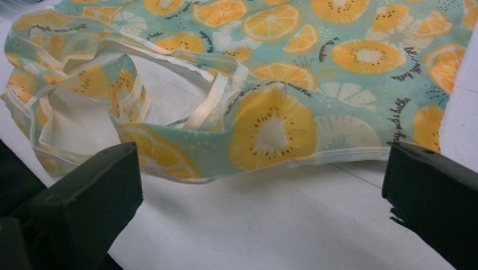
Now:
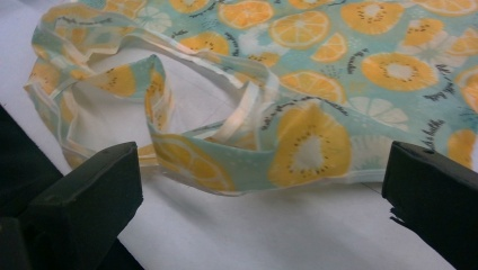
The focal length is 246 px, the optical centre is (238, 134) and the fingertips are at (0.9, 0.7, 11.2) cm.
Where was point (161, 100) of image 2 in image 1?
[130, 96]
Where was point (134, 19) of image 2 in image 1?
[110, 24]
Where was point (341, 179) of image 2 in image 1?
[309, 160]
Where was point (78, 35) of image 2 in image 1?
[56, 43]
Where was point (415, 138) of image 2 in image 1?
[382, 117]
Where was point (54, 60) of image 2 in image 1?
[27, 66]
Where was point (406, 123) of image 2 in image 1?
[374, 103]
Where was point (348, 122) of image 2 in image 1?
[313, 103]
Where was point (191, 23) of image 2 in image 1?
[166, 24]
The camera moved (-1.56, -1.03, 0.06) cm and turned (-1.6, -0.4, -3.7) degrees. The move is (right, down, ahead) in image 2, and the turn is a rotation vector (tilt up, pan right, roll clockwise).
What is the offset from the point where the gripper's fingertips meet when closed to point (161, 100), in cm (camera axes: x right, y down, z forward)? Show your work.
Match in image 1: (130, 96)
Lens distortion: small
With the camera's turn undone = (130, 96) rotated by (1.6, 0.4, 3.7) degrees = (134, 82)
Parallax in x = 134 − 161 = -27 px
Pixels from centre = 134 − 238 = -104 px
Depth = (focal length × move right − pixels from centre × move ahead) ÷ parallax = (246 × (-1.56) − (-104) × 0.06) ÷ (-27) = (-383.76 − (-6.24)) ÷ (-27) = -377.52 ÷ (-27) = 14.0 cm
Right of the camera = (x − centre x) × depth ÷ focal length = (161 − 238) × 14.0 ÷ 246 = -4.4 cm
Down from the camera = (y − centre y) × depth ÷ focal length = (100 − 134) × 14.0 ÷ 246 = -1.9 cm
From the fingertips = (right, down, depth) − fingertips = (-4.4, -1.9, 14.0) − (0.9, 0.7, 11.2) = (-5.3, -2.6, 2.8) cm
Between the fingers? no
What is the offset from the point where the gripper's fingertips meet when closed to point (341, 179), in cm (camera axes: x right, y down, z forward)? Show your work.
Match in image 1: (309, 160)
Lens distortion: small
With the camera's turn undone = (309, 160) rotated by (1.6, 0.4, 3.7) degrees = (309, 158)
Parallax in x = 309 − 341 = -32 px
Pixels from centre = 309 − 238 = 71 px
Depth = (focal length × move right − pixels from centre × move ahead) ÷ parallax = (246 × (-1.56) − 71 × 0.06) ÷ (-32) = (-383.76 − 4.26) ÷ (-32) = -388.02 ÷ (-32) = 12.1 cm
Right of the camera = (x − centre x) × depth ÷ focal length = (341 − 238) × 12.1 ÷ 246 = 5.1 cm
Down from the camera = (y − centre y) × depth ÷ focal length = (179 − 134) × 12.1 ÷ 246 = 2.2 cm
From the fingertips = (right, down, depth) − fingertips = (5.1, 2.2, 12.1) − (0.9, 0.7, 11.2) = (4.2, 1.5, 0.9) cm
Between the fingers? maybe
